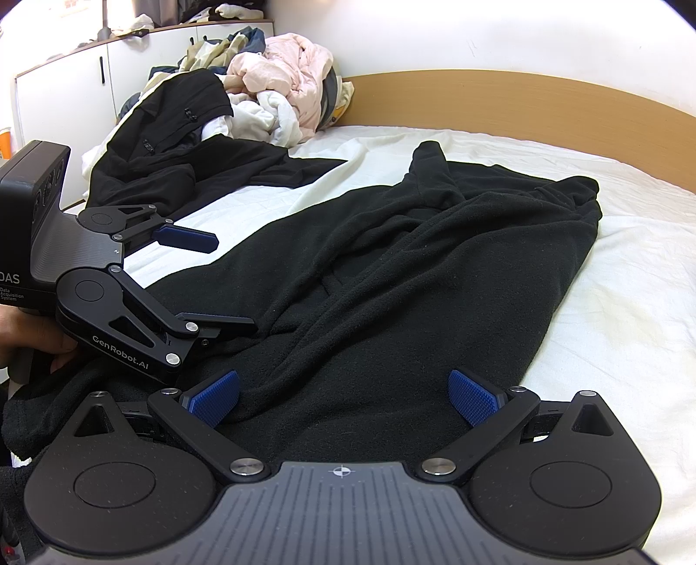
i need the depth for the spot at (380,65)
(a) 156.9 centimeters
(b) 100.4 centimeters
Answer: (b) 100.4 centimeters
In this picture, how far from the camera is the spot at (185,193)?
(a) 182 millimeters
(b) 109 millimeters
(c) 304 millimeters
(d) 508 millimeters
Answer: (d) 508 millimeters
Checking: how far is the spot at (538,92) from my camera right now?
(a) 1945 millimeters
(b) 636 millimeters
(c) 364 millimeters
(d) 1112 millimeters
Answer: (b) 636 millimeters
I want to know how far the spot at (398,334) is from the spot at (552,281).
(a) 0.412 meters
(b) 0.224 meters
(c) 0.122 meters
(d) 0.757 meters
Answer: (c) 0.122 meters
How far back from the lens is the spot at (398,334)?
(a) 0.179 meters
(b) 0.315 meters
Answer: (a) 0.179 meters
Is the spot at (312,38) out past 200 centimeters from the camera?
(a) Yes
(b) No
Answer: (b) No
